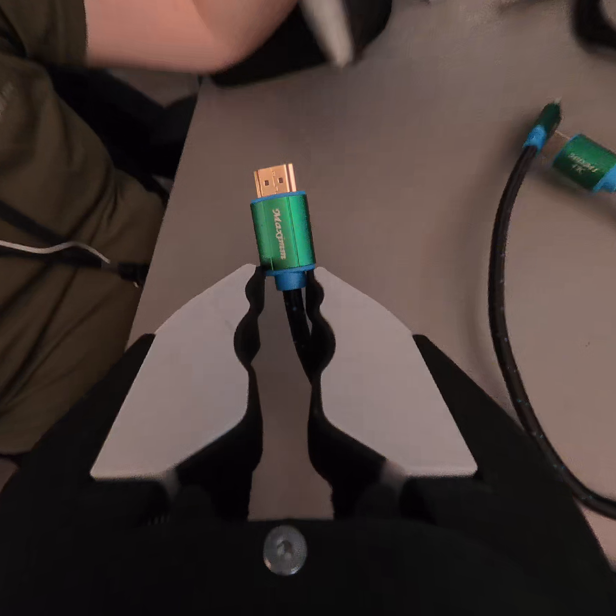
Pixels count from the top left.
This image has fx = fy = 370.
Question: In terms of distance to the camera, which is greater: the spot at pixel (182, 385) or the spot at pixel (302, 70)?
Options: the spot at pixel (302, 70) | the spot at pixel (182, 385)
Answer: the spot at pixel (302, 70)

Question: For this image, determine the depth of the spot at pixel (179, 252).
Options: 45.9 cm | 29.3 cm
Answer: 29.3 cm

Question: Which object has the greater depth, the spot at pixel (205, 341) or the spot at pixel (29, 548)?
Options: the spot at pixel (205, 341) | the spot at pixel (29, 548)
Answer: the spot at pixel (205, 341)

Question: distance camera the spot at pixel (324, 372)
Options: 8.4 cm | 5.3 cm
Answer: 8.4 cm

Question: depth of the spot at pixel (100, 108)
Options: 35.4 cm | 53.9 cm | 15.3 cm | 23.3 cm
Answer: 53.9 cm

Question: Determine the distance from the spot at pixel (205, 341) to the spot at pixel (324, 372).
Options: 0.5 cm | 1.0 cm | 1.7 cm | 3.1 cm
Answer: 3.1 cm

